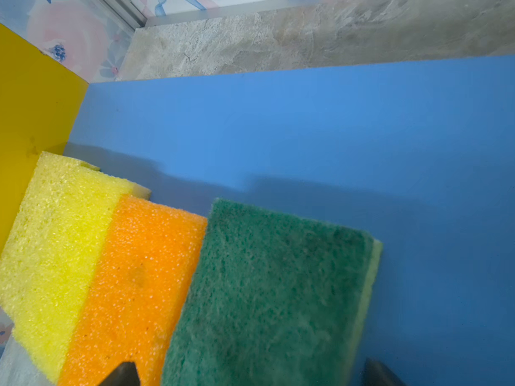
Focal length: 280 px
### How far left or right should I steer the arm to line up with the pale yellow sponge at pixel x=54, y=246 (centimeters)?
Around 13.0 cm to the left.

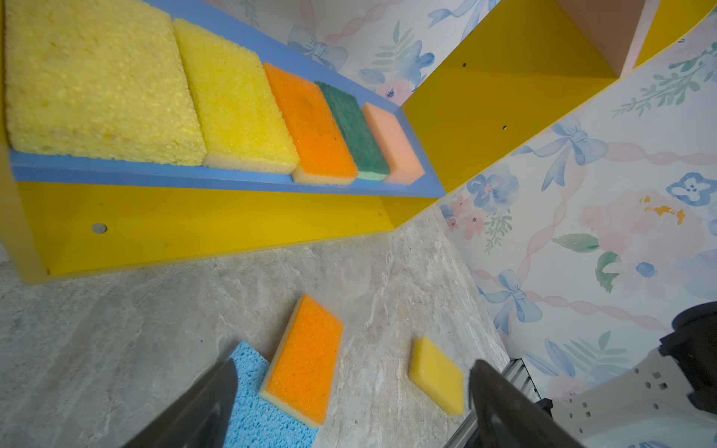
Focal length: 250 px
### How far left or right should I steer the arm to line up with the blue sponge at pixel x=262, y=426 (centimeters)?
Around 8.4 cm to the left.

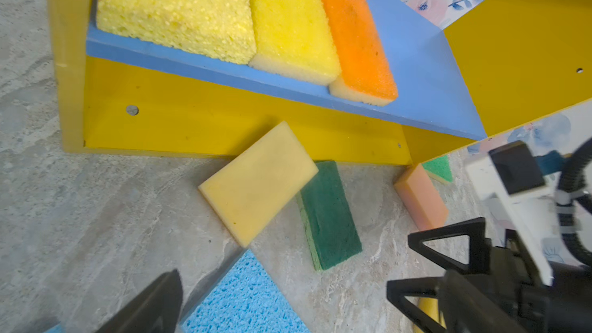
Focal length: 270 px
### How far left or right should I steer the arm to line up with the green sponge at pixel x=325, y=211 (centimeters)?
Around 2.3 cm to the right.

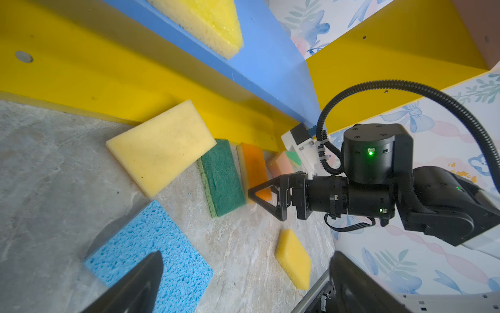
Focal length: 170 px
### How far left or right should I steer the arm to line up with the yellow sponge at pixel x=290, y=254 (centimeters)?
Around 9.9 cm to the right.

